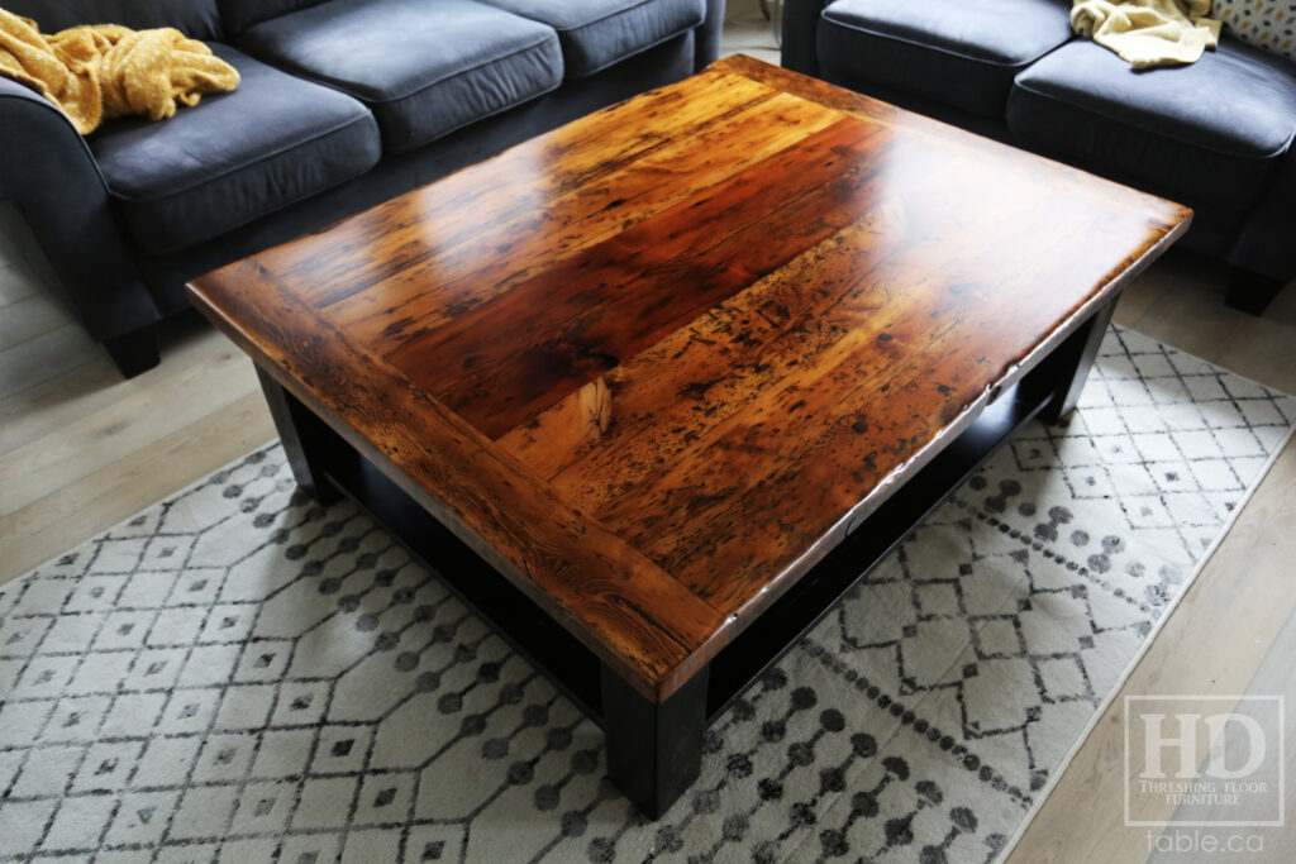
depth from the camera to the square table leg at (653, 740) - 175 centimeters.
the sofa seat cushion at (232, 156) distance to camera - 256 centimeters.
